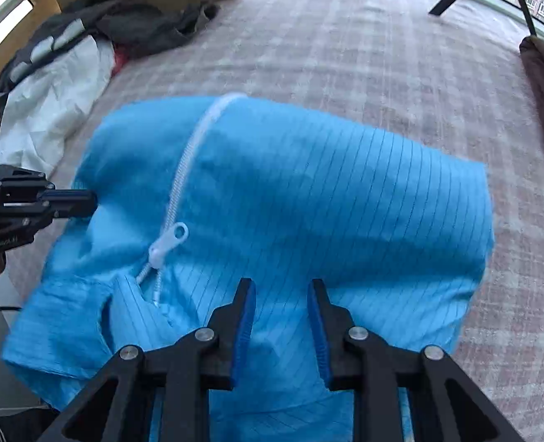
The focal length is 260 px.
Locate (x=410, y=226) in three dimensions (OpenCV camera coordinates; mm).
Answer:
(66, 3, 109)

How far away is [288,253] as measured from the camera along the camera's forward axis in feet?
0.41

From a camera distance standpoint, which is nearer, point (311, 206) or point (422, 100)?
point (311, 206)

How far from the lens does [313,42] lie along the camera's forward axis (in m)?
0.23

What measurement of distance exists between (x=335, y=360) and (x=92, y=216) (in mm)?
193

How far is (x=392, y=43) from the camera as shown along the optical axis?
0.689 ft

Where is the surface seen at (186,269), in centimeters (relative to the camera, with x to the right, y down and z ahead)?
(-5.0, 2.8, 14.0)

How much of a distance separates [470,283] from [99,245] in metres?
0.24

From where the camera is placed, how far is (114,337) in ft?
0.37

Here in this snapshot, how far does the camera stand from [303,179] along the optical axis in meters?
0.12

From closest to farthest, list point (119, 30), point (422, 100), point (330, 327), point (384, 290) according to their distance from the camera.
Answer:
point (330, 327), point (384, 290), point (422, 100), point (119, 30)

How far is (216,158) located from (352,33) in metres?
0.24

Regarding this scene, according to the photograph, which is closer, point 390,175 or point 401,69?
point 390,175

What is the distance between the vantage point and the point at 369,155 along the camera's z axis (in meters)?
0.12

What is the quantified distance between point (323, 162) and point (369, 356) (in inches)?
3.50

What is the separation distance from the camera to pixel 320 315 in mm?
92

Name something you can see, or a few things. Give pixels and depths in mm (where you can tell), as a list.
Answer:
- white zipper (175, 194): 144 mm
- blue pinstriped garment (321, 201): 119 mm
- white cloth (52, 101)

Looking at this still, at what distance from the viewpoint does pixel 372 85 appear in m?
0.19
